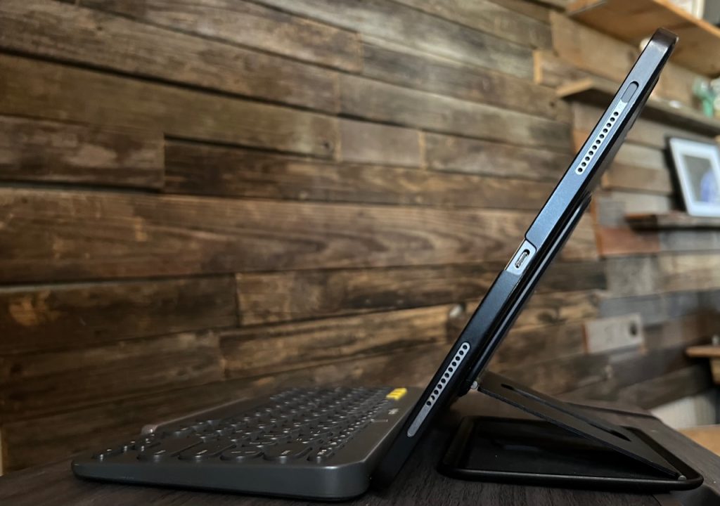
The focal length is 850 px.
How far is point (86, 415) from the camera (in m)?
0.491
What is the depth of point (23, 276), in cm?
47.3
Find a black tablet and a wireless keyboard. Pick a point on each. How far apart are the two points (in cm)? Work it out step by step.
Black tablet: at (532, 256), depth: about 32.5 cm
Wireless keyboard: at (266, 445), depth: about 34.1 cm
Difference in the image plane: about 12.8 cm
Depth difference = 34.1 - 32.5 = 1.6 cm
Total distance = sqrt(difference in the image plane^2 + depth difference^2) = sqrt(12.8^2 + 1.6^2) = 12.9 cm
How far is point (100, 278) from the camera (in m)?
0.502
